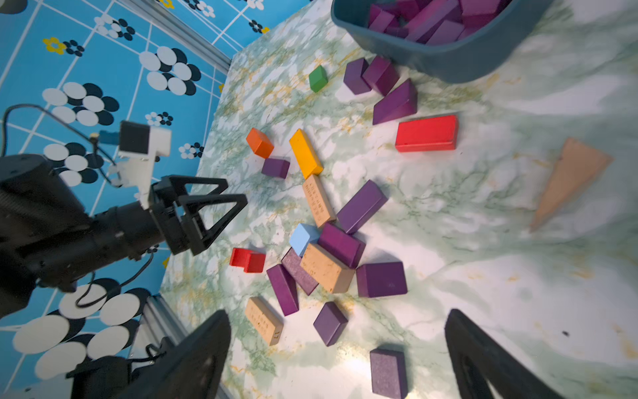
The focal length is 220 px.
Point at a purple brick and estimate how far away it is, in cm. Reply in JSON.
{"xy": [369, 200], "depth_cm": 25.4}
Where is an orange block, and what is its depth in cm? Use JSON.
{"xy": [262, 147], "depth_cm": 40.6}
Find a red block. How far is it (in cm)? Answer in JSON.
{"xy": [424, 135], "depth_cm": 23.2}
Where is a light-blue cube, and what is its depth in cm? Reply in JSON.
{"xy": [306, 234], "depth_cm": 27.8}
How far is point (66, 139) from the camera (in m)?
0.502
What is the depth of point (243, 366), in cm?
32.1
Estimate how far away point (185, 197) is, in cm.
26.2
